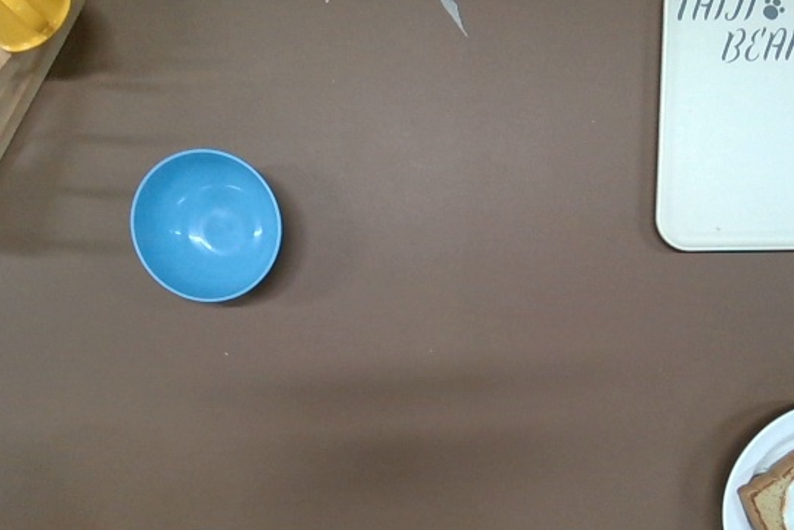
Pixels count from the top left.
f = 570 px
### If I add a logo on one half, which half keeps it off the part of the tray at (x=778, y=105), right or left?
left

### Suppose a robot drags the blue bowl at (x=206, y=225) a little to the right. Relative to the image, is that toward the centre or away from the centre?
toward the centre

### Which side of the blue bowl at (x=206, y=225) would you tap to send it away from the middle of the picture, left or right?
right

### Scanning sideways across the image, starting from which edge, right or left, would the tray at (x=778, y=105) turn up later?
left

